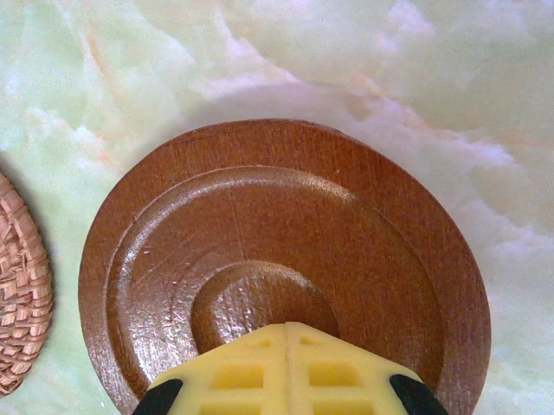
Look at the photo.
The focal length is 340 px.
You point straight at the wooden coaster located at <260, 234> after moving 0.01 m left and 0.03 m up.
